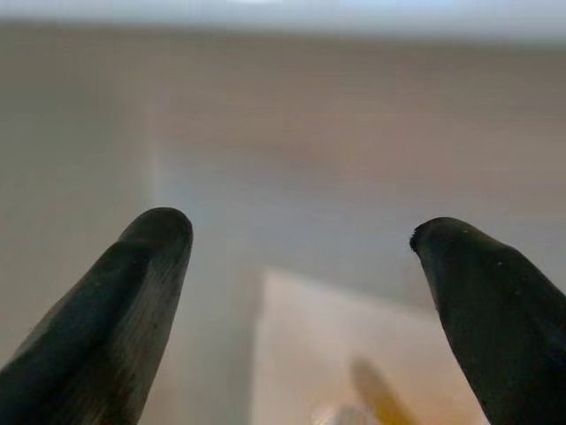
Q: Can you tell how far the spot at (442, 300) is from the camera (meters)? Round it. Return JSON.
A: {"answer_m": 0.09}
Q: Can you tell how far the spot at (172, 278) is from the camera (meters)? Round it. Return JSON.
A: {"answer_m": 0.08}
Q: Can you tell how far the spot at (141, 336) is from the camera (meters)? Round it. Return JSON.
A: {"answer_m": 0.07}
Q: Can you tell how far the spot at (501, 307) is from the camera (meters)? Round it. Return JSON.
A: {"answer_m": 0.07}
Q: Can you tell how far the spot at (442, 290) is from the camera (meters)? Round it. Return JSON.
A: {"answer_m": 0.09}
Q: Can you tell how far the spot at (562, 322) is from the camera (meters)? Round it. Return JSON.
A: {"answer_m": 0.06}
